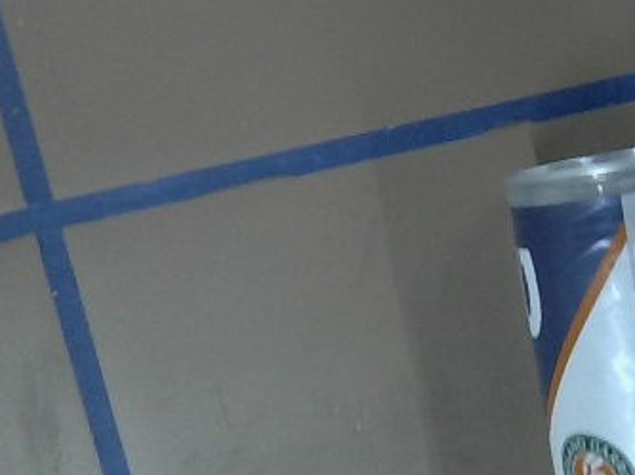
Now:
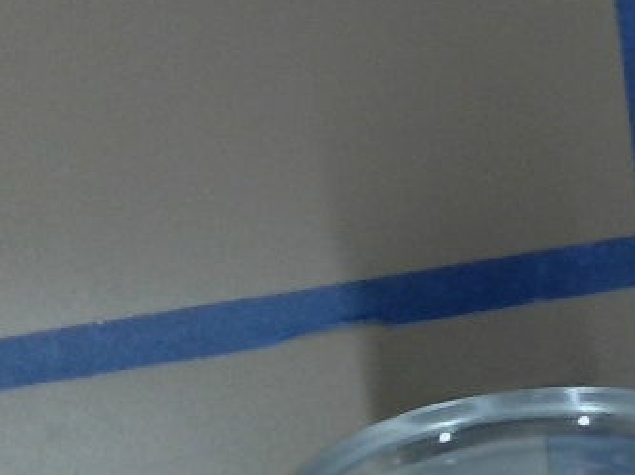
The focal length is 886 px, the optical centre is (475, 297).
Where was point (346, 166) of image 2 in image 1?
[511, 39]
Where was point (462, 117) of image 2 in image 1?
[567, 11]
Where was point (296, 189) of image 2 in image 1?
[487, 52]
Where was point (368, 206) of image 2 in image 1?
[523, 59]
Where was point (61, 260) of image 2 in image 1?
[371, 95]
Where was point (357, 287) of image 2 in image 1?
[517, 102]
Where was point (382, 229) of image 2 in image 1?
[530, 71]
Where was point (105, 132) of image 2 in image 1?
[393, 29]
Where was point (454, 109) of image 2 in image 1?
[563, 7]
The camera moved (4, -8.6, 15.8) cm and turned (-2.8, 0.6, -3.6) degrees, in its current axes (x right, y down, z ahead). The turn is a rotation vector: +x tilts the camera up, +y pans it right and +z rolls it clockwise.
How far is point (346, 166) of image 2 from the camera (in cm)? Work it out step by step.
Match in image 1: (511, 39)
Lens distortion: small
Without the rotation = (511, 39) rotated by (2.8, -0.6, 3.6) degrees = (520, -6)
Parallax in x = 520 - 346 = 174 px
Pixels from centre = 520 - 475 = 45 px
Depth = (focal length × move right - pixels from centre × move ahead) / parallax = (886 × 4 - 45 × 15.8) / 174 = (3544 - 711) / 174 = 2833 / 174 = 16.3 cm
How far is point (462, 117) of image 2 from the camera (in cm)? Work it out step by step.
Match in image 1: (567, 11)
Lens distortion: small
Without the rotation = (567, 11) rotated by (2.8, -0.6, 3.6) degrees = (579, -31)
Parallax in y = -31 - 117 = -148 px
Pixels from centre = -31 - 297 = -328 px
Depth = (focal length × move down - pixels from centre × move ahead) / parallax = (886 × (-8.6) - (-328) × 15.8) / (-148) = (-7619.6 - (-5182.4)) / (-148) = -2437.2 / (-148) = 16.5 cm
